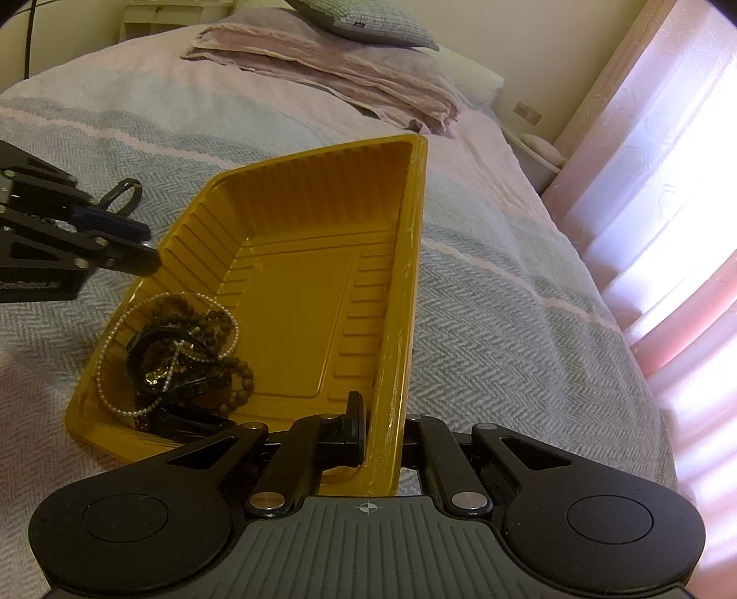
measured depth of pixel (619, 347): 454 mm
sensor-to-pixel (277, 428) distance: 187 mm
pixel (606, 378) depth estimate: 387 mm
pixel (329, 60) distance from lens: 684 mm
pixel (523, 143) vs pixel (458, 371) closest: Pixel (458, 371)
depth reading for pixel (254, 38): 628 mm
